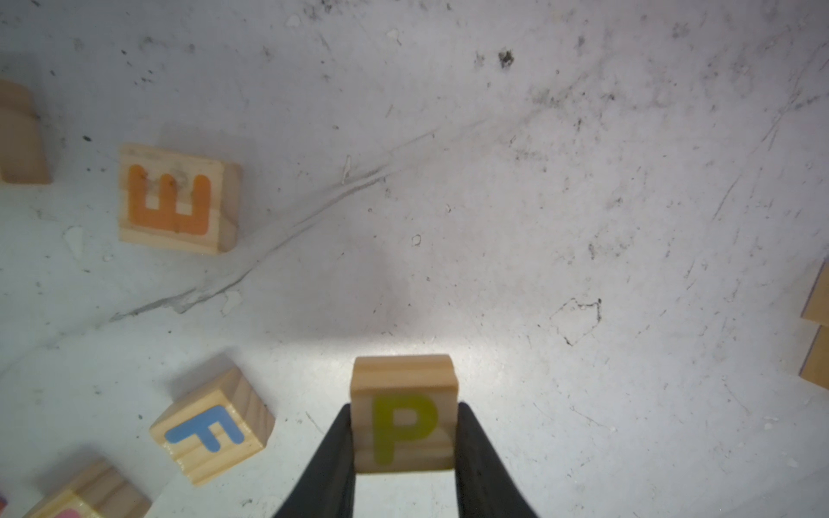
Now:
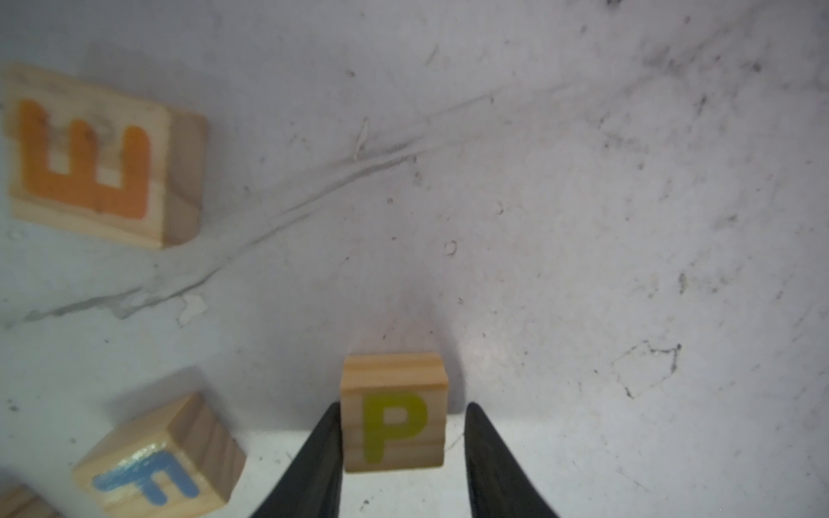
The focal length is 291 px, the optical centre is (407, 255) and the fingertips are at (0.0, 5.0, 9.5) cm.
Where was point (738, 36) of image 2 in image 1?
[595, 78]
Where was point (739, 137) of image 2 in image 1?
[610, 144]
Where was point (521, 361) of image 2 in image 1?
[480, 322]
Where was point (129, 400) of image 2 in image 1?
[184, 378]
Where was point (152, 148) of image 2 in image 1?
[211, 187]
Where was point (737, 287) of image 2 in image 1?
[634, 250]
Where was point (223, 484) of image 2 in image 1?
[261, 433]
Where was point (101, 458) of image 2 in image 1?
[171, 416]
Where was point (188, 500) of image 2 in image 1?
[236, 446]
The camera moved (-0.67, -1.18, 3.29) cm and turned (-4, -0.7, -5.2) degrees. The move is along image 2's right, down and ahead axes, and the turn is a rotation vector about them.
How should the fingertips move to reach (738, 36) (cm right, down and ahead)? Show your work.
Same point in image 1: (595, 78)
Lens distortion: small
With the camera's turn undone = (595, 78) rotated by (4, 0.7, 5.2) degrees = (626, 67)
Shift in x = 626 - 738 = -112 px
Pixels from centre = 626 - 407 = 219 px
Depth = (focal length * move right - pixels from centre * move ahead) / shift = (291 * (-0.67) - 219 * 3.29) / (-112) = (-194.97 - 720.51) / (-112) = -915.48 / (-112) = 8.2 cm
Right of the camera: about 9.3 cm
Down from the camera: about -5.8 cm
Offset = (right, down, depth) - fingertips = (9.3, -5.8, 8.2) - (0.0, 5.0, 9.5) = (9.3, -10.8, -1.3) cm
Between the fingers? no
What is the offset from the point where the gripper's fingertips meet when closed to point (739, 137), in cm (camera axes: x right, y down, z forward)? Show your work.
Same point in image 1: (610, 144)
Lens distortion: small
With the camera's turn undone = (610, 144) rotated by (4, 0.7, 5.2) degrees = (632, 139)
Shift in x = 632 - 739 = -107 px
Pixels from centre = 632 - 407 = 225 px
Depth = (focal length * move right - pixels from centre * move ahead) / shift = (291 * (-0.67) - 225 * 3.29) / (-107) = (-194.97 - 740.25) / (-107) = -935.22 / (-107) = 8.7 cm
Right of the camera: about 10.0 cm
Down from the camera: about -3.3 cm
Offset = (right, down, depth) - fingertips = (10.0, -3.3, 8.7) - (0.0, 5.0, 9.5) = (10.0, -8.3, -0.8) cm
Between the fingers? no
